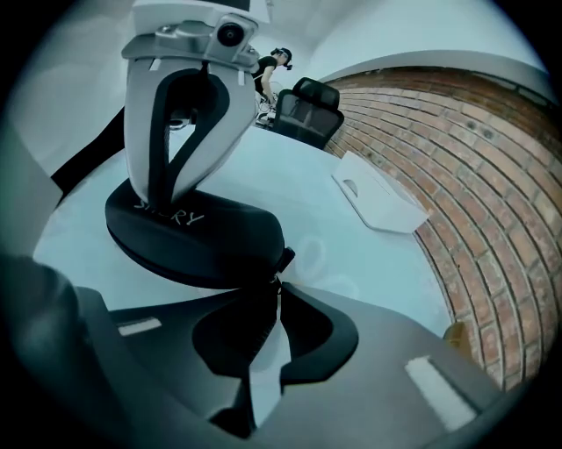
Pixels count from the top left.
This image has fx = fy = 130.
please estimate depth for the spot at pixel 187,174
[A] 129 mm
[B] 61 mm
B
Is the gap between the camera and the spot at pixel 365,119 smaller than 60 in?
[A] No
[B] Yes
B
